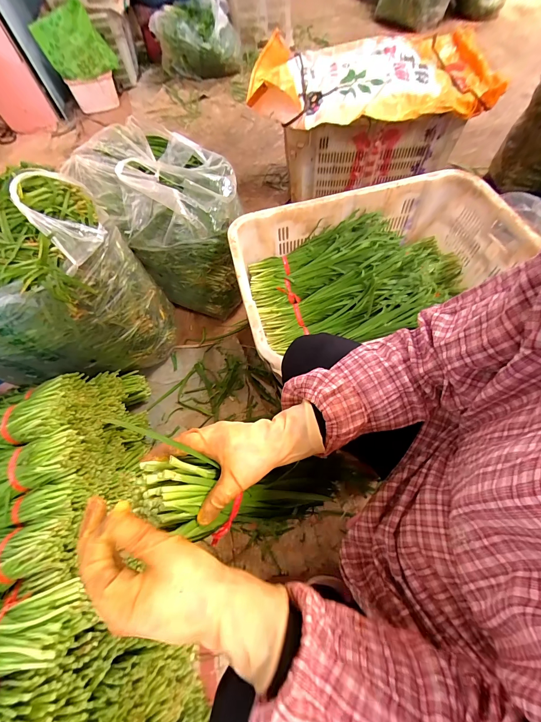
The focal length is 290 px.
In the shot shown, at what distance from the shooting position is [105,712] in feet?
1.441

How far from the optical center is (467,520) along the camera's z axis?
0.833 feet

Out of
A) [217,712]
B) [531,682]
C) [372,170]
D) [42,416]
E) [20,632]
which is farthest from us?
[372,170]

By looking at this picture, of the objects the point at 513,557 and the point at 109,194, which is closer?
the point at 513,557

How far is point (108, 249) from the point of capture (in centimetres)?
67.2

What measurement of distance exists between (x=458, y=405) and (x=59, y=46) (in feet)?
7.757

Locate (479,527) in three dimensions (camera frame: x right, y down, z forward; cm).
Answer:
(17.5, 14.0, 24.4)

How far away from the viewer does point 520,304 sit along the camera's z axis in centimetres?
23.9

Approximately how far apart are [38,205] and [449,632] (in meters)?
0.917

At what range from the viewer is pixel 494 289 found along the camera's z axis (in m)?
0.297

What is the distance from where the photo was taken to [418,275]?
0.679 metres

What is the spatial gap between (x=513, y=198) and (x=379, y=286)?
61.8 cm

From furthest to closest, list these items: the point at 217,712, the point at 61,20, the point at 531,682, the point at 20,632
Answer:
1. the point at 61,20
2. the point at 20,632
3. the point at 217,712
4. the point at 531,682

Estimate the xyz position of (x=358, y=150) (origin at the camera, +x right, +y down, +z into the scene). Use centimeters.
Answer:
(30.5, -72.8, 100.5)

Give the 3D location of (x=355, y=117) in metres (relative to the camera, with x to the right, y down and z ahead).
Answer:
(0.267, -0.763, 0.913)

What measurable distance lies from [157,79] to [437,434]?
96.07 inches

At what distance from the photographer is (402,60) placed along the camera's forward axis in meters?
0.954

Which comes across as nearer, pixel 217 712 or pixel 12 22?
pixel 217 712

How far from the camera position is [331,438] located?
1.119ft

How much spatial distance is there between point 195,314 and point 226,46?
1.833 metres

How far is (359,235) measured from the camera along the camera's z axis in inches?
31.25

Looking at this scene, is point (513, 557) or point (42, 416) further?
point (42, 416)
